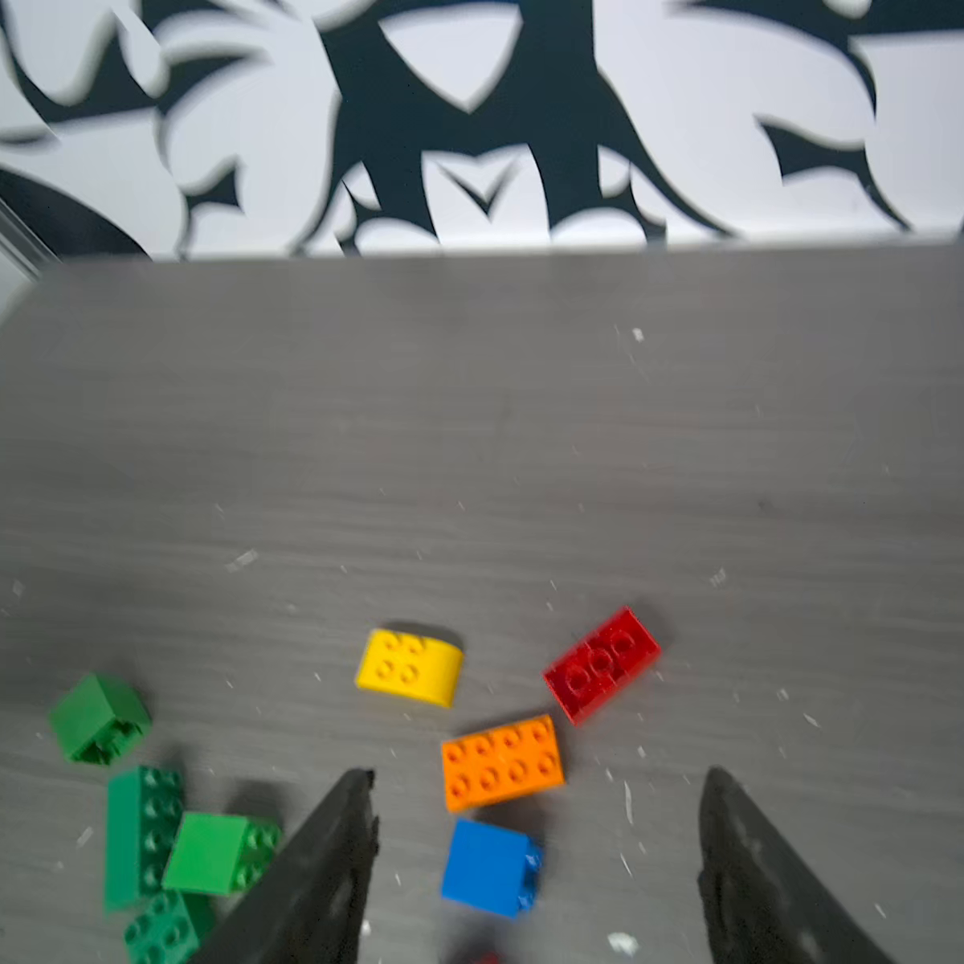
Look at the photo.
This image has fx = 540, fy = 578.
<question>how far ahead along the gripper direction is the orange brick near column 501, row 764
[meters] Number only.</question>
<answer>0.129</answer>
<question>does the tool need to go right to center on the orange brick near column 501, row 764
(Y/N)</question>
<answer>N.</answer>
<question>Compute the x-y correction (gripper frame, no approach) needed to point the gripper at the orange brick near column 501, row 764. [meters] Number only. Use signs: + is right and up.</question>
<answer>[-0.023, -0.159]</answer>
